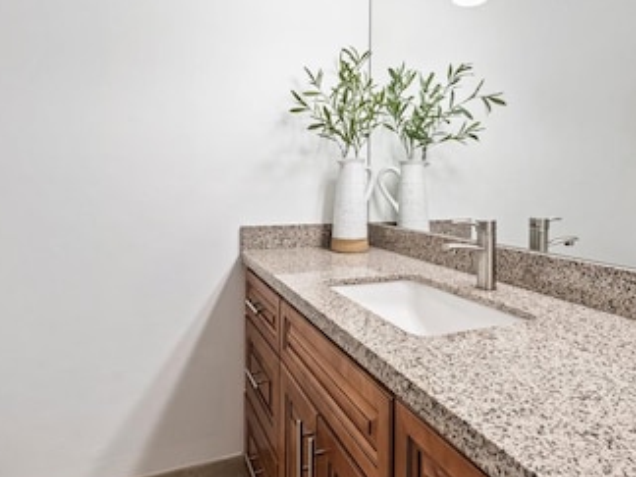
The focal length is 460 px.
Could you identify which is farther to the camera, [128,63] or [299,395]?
[128,63]

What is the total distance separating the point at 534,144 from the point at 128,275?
1.40m

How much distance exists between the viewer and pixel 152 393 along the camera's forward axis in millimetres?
1749

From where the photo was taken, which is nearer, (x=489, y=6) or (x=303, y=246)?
(x=489, y=6)

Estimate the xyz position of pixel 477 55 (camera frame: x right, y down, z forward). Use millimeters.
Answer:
(524, -603, 1426)

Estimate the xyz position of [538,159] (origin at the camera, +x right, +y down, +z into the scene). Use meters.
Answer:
(0.61, -0.22, 1.23)

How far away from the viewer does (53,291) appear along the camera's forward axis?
1591 mm

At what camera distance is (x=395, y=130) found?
181cm

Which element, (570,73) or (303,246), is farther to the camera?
(303,246)

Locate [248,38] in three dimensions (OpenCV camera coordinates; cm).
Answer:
(-27, -79, 173)

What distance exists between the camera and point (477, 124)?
145cm

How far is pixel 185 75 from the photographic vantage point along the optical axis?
166 centimetres

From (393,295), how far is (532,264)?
1.35ft

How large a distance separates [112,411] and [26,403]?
0.87ft

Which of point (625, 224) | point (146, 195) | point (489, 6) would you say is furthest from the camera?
point (146, 195)

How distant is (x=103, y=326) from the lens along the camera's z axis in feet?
5.45

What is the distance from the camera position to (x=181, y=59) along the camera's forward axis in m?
1.65

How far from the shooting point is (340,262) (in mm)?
1626

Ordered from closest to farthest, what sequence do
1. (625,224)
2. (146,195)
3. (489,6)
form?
1. (625,224)
2. (489,6)
3. (146,195)

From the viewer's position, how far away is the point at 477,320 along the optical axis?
45.0 inches

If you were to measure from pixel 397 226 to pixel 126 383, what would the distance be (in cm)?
116

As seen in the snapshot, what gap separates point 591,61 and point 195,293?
4.81ft

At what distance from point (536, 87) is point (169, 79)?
1.23 m
